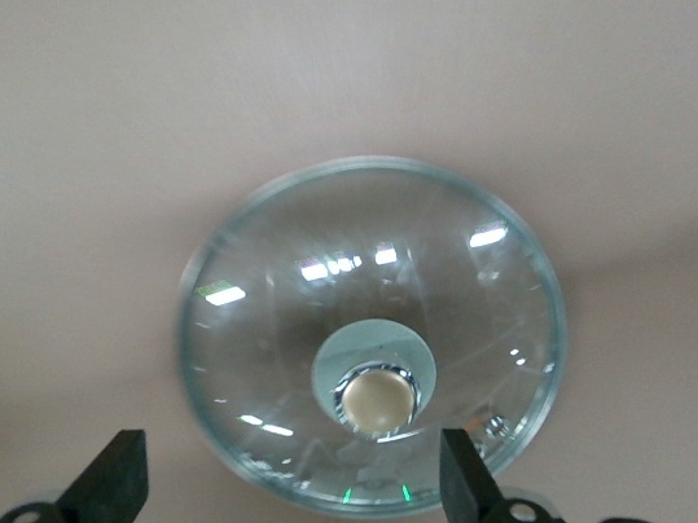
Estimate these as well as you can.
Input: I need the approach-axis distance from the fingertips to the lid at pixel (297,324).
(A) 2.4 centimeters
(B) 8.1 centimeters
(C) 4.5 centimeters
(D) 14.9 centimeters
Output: D
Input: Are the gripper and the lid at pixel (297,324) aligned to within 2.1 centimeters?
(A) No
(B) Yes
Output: B
